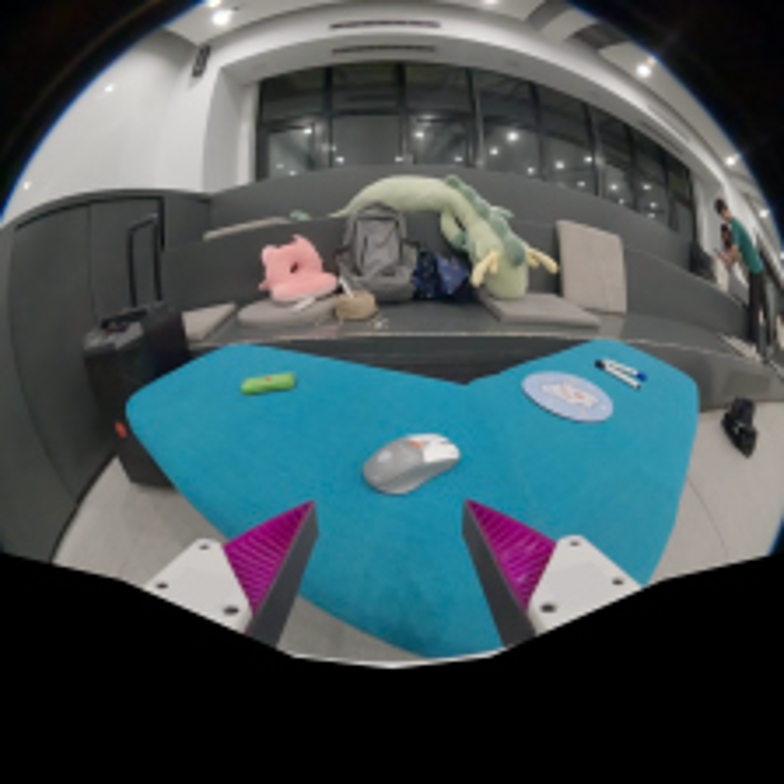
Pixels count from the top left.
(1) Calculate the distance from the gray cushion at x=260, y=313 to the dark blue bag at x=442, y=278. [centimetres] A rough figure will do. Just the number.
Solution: 74
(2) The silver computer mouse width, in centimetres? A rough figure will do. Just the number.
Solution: 6
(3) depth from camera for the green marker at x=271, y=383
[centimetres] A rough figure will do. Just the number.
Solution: 58
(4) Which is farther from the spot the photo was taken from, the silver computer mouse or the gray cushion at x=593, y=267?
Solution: gray cushion
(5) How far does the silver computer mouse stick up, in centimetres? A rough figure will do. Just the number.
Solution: 3
